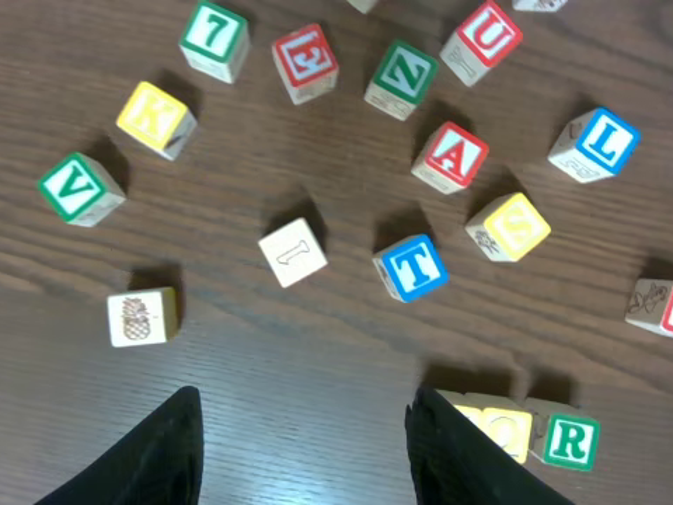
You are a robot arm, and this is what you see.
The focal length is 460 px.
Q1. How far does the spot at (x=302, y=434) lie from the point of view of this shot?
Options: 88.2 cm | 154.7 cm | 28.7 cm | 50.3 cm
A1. 28.7 cm

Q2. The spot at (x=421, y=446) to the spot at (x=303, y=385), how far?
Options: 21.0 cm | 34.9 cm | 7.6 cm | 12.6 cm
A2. 21.0 cm

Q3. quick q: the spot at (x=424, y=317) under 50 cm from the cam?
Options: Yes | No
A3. Yes

